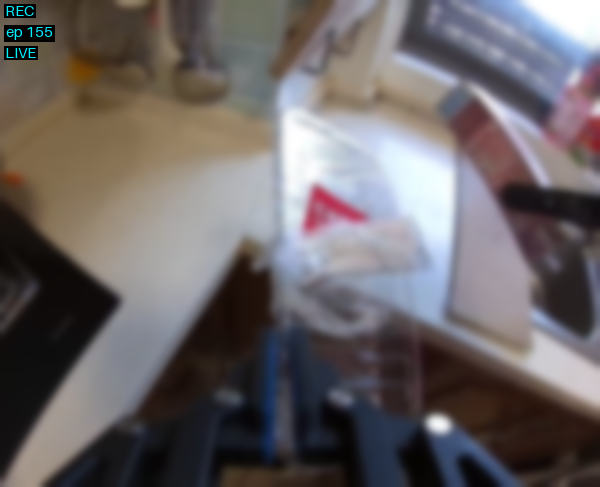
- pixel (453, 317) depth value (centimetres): 37.1
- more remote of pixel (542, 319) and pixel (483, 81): pixel (483, 81)
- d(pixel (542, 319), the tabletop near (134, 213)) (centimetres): 65.3
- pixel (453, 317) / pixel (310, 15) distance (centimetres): 40.6
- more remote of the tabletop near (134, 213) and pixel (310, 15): tabletop near (134, 213)
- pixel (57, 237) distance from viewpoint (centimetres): 34.6
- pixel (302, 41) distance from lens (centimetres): 32.0
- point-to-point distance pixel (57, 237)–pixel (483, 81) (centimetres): 98.8
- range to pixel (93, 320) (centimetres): 28.8
